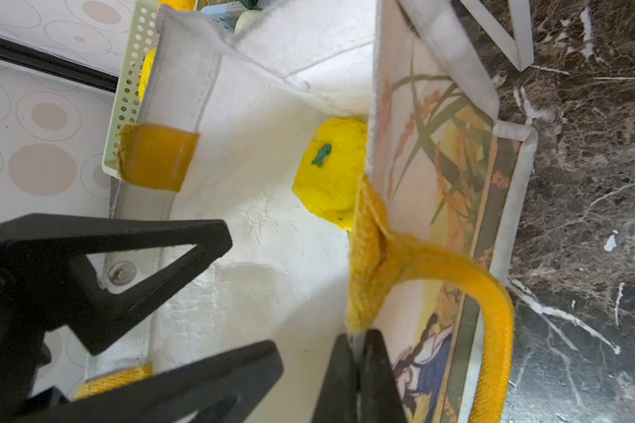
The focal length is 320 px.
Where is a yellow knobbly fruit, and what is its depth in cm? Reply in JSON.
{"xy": [330, 170], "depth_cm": 17.7}
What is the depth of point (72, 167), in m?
0.698
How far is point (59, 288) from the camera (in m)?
0.133
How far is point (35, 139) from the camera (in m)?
0.655
